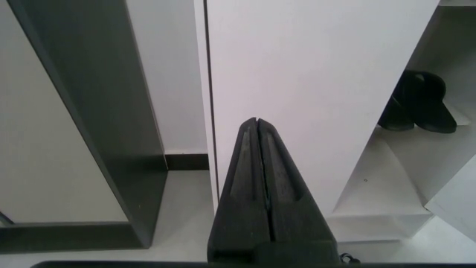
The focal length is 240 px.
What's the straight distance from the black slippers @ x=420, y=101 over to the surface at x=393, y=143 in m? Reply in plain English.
Around 0.232 m.

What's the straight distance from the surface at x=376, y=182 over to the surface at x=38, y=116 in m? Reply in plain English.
Around 0.680 m.

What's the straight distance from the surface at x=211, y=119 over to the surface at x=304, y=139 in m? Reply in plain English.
Around 0.143 m.

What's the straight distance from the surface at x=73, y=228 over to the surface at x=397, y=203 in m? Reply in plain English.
Around 0.747 m.

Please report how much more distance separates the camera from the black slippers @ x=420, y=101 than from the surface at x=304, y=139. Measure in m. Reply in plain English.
Something like 0.104 m.

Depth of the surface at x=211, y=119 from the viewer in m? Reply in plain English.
Depth: 0.333 m.

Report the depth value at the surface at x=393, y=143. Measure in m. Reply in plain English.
Approximately 0.673 m.

